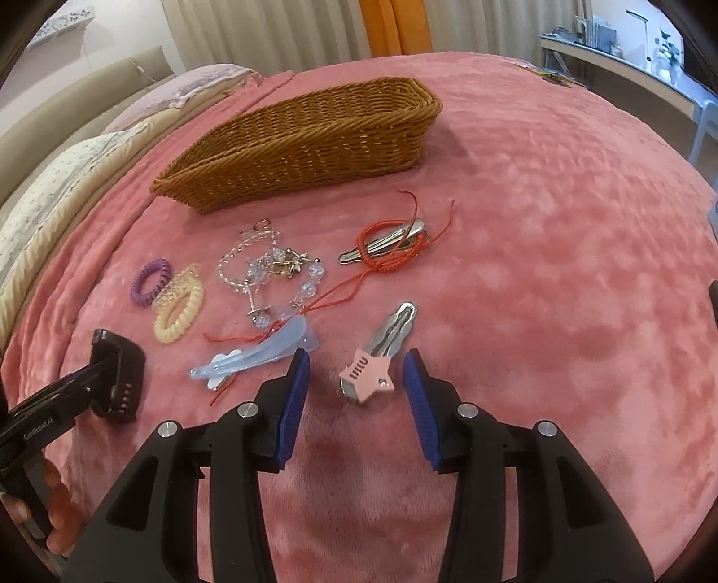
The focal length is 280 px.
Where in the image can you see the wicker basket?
(305, 148)

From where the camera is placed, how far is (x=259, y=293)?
0.165 metres

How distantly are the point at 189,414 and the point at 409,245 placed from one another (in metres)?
0.162

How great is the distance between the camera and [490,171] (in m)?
0.198

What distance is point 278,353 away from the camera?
0.128 meters

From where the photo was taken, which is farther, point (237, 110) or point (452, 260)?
point (237, 110)

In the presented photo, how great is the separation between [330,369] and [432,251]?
8.8 centimetres

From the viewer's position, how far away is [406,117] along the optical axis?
161 millimetres

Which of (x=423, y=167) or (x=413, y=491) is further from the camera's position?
(x=423, y=167)

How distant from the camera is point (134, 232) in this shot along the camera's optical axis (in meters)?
0.293

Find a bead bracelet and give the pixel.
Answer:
(269, 269)

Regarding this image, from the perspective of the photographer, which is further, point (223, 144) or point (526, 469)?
point (223, 144)

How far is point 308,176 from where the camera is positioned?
0.221 meters

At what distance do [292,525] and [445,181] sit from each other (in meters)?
0.238

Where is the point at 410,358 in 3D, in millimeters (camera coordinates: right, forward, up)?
(21, 110, -27)

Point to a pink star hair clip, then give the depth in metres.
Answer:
(375, 359), 0.118 metres

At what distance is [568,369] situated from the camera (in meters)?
0.098

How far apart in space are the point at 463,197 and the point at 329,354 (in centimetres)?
14.2

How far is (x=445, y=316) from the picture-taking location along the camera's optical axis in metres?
0.131

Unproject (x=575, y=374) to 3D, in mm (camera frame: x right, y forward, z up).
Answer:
(101, 95, -39)
